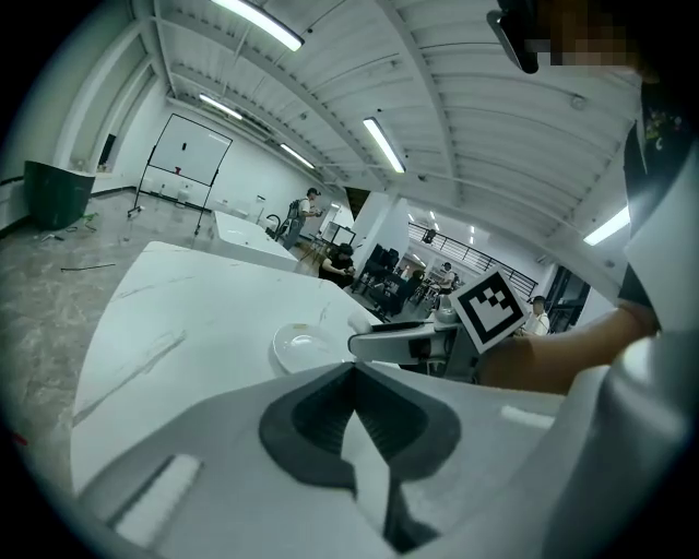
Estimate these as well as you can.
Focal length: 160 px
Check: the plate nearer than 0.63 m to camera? yes
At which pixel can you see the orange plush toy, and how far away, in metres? There isn't an orange plush toy in this view.
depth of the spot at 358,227 around 4.41 m
